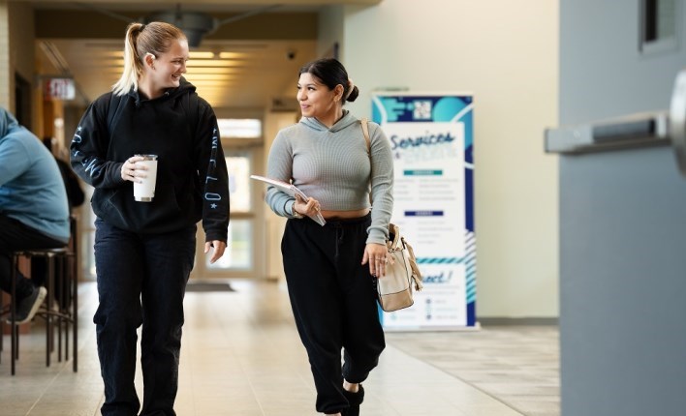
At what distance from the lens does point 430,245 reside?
8.50m

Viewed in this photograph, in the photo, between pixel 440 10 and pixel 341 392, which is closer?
pixel 341 392

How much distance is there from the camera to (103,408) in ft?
12.0

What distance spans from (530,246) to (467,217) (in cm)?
85

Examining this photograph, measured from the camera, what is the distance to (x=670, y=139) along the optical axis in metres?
1.94

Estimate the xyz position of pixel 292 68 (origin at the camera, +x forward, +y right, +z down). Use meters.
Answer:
(14.67, -0.70, -1.93)

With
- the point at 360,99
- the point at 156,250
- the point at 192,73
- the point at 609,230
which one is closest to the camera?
the point at 609,230

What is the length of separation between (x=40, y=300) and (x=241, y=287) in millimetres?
10052

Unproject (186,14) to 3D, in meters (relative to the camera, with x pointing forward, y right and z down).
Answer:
(9.78, -1.43, -1.77)

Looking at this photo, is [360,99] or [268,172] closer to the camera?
[268,172]

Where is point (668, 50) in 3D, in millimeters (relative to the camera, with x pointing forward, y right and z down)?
(2260, 688, -333)

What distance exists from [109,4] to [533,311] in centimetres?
518

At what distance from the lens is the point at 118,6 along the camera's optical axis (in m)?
10.7

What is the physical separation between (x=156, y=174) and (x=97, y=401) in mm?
1829

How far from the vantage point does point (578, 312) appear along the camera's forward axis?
2.63 m

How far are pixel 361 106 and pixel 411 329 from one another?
6.13ft

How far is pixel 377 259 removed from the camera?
12.2ft

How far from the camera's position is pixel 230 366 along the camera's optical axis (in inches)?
253

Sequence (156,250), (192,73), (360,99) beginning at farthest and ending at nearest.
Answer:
(192,73)
(360,99)
(156,250)

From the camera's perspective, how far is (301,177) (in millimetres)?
3848

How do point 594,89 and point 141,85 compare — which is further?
point 141,85

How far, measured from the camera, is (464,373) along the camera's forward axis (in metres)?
6.02

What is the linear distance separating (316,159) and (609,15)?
4.98 feet
